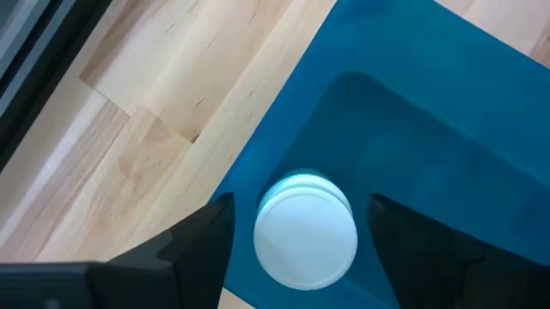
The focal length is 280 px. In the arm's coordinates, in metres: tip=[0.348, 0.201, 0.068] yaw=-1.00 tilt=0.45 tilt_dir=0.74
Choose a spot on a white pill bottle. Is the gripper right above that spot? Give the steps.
White pill bottle: pixel (307, 232)
Spot straight below the gripper: (303, 205)
Gap right in the image ≈ 0.002 m
Gap up in the image ≈ -0.007 m
Image right, in the arm's axes = (cos(yaw), sin(yaw)) = (cos(-1.00), sin(-1.00)) = (0.540, -0.841)
Image up, in the arm's axes = (-sin(yaw), cos(yaw)) = (0.841, 0.540)
Move = gap right × image right + gap up × image up = 0.002 × (0.540, -0.841) + (-0.007) × (0.841, 0.540) = (-0.005, -0.005) m
Goal = tip + move = (0.348, 0.201) + (-0.005, -0.005) = (0.343, 0.196) m
Distance to move = √((-0.005)² + (-0.005)²) = 0.007 m
Lined up (within 0.02 m)? 0.007 < 0.02, so yes
